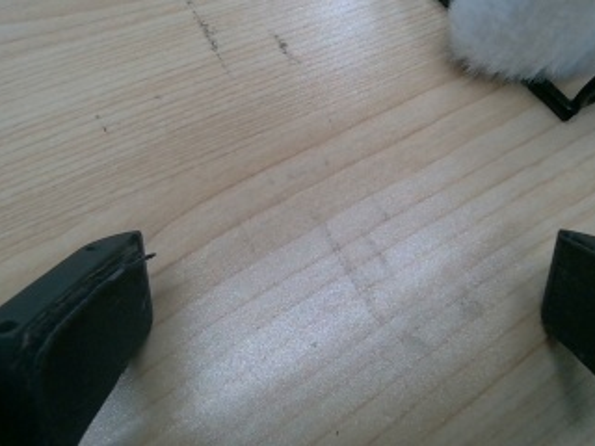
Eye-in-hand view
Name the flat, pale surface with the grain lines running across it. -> A wooden tabletop or board
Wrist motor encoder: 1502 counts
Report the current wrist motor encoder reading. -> The wrist motor encoder reads 1502 counts.
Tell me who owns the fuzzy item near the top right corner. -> I can't tell who owns it from a photo.
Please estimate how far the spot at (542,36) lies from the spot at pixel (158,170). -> 0.113 m
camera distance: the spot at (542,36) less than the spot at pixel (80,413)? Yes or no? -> No
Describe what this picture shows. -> Two dark gripper fingers reach in over a light wood-grain surface with a few dark scuff marks, and a fluffy greyish-white object with a thin black piece beside it sits at the top right.
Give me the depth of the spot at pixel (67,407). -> 0.061 m
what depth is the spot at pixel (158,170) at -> 0.114 m
